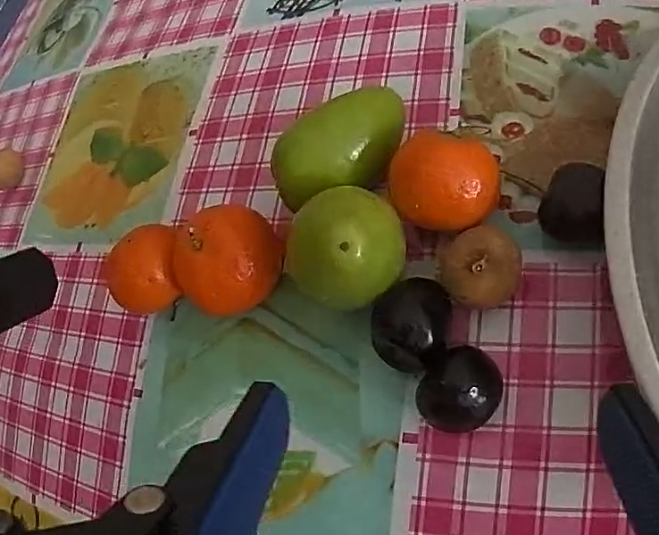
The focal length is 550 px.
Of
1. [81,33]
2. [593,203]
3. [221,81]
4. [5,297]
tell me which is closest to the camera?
[5,297]

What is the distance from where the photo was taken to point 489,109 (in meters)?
0.204

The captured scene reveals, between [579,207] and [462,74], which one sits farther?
[462,74]

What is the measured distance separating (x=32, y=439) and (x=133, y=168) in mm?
148

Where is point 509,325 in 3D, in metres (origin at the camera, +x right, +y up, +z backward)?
(0.059, -0.019, -0.174)

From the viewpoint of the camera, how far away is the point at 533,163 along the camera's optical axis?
18.9 cm

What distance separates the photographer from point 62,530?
0.074m

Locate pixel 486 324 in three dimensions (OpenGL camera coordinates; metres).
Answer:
(0.052, -0.019, -0.177)

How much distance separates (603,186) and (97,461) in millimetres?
231

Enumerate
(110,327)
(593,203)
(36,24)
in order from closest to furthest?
(593,203), (110,327), (36,24)

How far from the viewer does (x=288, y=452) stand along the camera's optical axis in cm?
18.8

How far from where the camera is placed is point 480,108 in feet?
0.673

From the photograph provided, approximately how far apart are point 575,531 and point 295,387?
0.355ft

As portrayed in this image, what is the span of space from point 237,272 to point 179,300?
5.3 centimetres

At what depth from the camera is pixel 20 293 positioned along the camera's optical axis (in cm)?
13.9

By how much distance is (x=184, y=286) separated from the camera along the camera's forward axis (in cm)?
19.6

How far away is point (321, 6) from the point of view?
0.851 feet

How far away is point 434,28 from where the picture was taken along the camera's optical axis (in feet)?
0.742

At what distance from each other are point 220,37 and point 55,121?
0.426 feet

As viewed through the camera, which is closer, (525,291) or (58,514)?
(525,291)

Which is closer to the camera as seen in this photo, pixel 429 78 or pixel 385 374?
pixel 385 374

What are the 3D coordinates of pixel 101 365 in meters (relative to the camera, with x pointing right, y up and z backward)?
(-0.107, -0.045, -0.236)

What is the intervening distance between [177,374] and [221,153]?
10.1 cm
